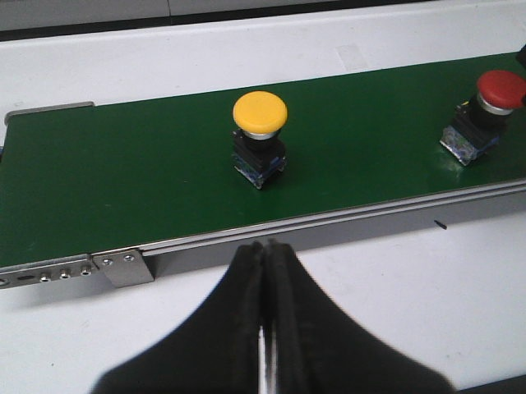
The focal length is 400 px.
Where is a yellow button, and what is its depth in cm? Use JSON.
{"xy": [260, 111], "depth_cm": 27.9}
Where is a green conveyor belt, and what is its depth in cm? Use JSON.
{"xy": [119, 176], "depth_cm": 33.6}
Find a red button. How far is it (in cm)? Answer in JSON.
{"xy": [503, 88], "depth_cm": 29.8}
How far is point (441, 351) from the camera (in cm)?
33.5
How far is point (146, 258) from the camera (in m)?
0.349
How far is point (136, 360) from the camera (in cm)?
6.1
